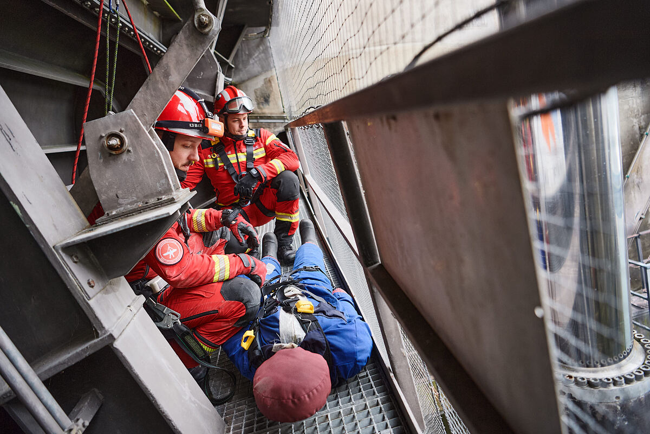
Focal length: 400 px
[INFO] viewer distance to the rescue worker in red suit near (206, 265) (m): 1.321
[INFO] the surface at (621, 34) z-depth (m): 0.341
[INFO] measured distance the black glove near (240, 228) to the rescue worker in red suit near (206, 265) (m): 0.450
[INFO] shallower of the surface at (59, 295) and the black glove near (240, 228): surface at (59, 295)
[INFO] the surface at (593, 264) depth from viewpoint (m): 0.606
[INFO] depth of the surface at (613, 308) (m): 0.645
